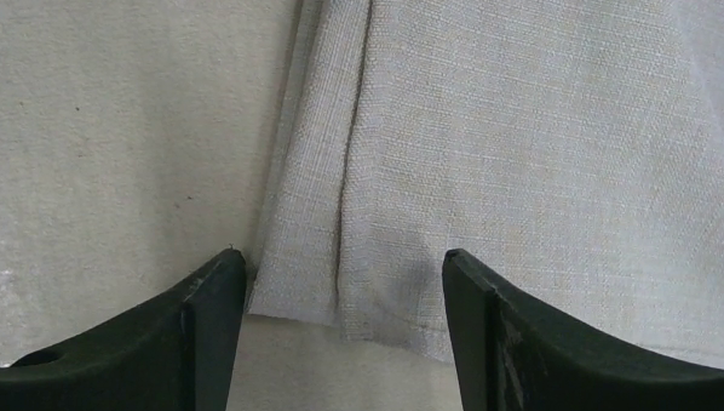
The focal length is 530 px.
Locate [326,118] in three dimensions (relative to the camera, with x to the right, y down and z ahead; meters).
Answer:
(-0.010, -0.024, 0.147)

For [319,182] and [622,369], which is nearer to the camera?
[622,369]

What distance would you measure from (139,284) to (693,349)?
0.650 feet

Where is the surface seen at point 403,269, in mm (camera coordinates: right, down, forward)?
(12, 19, 160)

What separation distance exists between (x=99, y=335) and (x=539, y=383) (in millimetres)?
69

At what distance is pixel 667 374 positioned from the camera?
0.063 m

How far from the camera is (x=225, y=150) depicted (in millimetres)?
147

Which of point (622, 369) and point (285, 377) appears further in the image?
point (285, 377)

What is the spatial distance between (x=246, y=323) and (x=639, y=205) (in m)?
0.139

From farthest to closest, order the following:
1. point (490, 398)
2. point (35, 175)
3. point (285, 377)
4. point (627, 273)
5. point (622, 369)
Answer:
point (627, 273)
point (285, 377)
point (35, 175)
point (490, 398)
point (622, 369)

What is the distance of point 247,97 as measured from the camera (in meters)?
0.147

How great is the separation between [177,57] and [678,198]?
0.174m

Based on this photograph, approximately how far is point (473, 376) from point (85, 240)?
0.345 feet

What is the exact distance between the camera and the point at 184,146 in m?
0.143

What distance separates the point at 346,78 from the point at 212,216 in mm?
54

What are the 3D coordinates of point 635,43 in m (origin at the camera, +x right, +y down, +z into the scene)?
(0.089, -0.053, 0.172)

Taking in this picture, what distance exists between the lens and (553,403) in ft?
0.235

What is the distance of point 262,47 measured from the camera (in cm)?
14.6

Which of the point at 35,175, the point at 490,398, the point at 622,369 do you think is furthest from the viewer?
the point at 35,175

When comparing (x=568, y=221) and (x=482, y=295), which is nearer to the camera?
(x=482, y=295)

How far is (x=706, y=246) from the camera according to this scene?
197 mm

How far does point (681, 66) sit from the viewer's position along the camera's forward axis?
17.8 centimetres

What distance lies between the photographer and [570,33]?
16.7 centimetres
